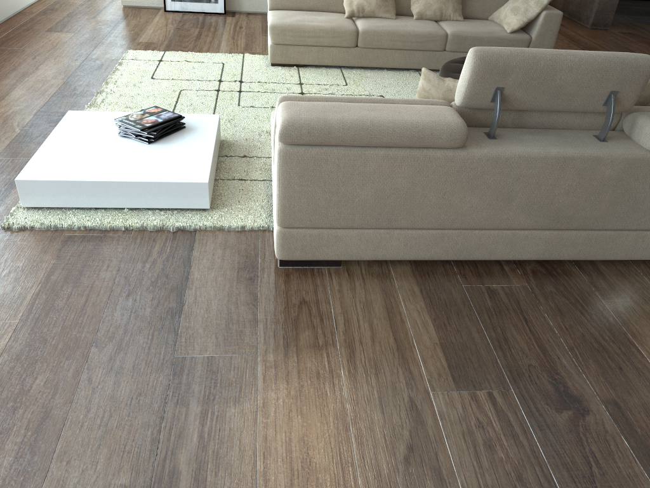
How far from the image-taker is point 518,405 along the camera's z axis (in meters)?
1.95

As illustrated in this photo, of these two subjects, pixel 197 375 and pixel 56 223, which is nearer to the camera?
pixel 197 375

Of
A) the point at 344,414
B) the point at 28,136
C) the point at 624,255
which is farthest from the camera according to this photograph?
the point at 28,136

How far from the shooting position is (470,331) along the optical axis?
2.25m

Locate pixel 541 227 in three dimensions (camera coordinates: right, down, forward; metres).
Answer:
(0.97, -0.07, 2.51)

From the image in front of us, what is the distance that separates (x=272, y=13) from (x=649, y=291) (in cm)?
389

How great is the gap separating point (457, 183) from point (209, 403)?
1.31 m

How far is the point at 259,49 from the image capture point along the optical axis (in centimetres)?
545

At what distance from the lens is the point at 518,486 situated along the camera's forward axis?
1686 millimetres

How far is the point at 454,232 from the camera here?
2483 mm

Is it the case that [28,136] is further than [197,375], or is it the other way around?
[28,136]

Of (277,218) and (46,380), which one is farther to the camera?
(277,218)

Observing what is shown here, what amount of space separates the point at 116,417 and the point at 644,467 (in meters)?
1.68

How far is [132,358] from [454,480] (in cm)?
116

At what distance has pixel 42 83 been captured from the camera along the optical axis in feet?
14.0

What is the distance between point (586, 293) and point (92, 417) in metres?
2.06

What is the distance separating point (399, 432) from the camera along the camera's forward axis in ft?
5.98

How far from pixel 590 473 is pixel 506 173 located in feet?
3.83

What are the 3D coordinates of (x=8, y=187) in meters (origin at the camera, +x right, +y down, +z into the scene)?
(-1.66, -0.30, 2.96)

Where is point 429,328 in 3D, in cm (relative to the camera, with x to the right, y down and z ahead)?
(42, 34, 225)

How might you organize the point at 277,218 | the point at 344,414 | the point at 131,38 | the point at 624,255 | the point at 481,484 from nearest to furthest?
the point at 481,484 < the point at 344,414 < the point at 277,218 < the point at 624,255 < the point at 131,38

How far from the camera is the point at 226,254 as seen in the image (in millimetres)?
2580

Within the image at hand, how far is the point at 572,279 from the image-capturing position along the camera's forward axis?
8.49 feet
